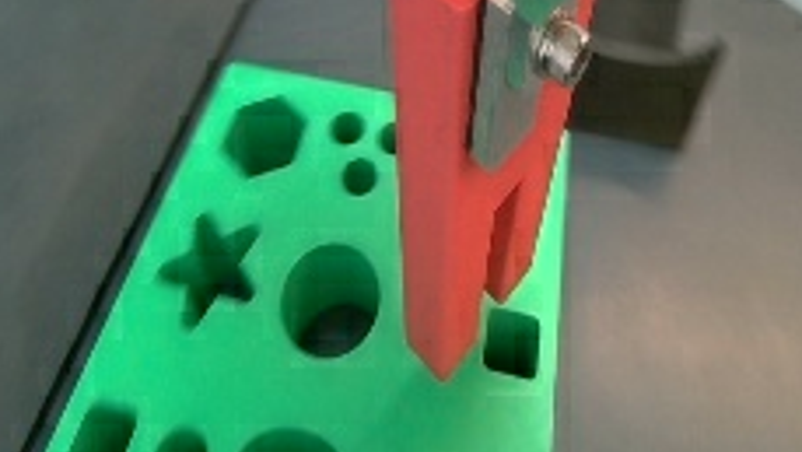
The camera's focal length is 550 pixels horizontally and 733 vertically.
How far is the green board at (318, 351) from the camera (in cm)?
28.2
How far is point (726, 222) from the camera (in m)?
0.374
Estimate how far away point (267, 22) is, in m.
0.473
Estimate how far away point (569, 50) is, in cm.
11.0
